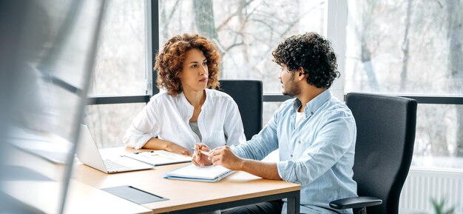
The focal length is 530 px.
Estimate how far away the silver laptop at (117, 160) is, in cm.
214.5
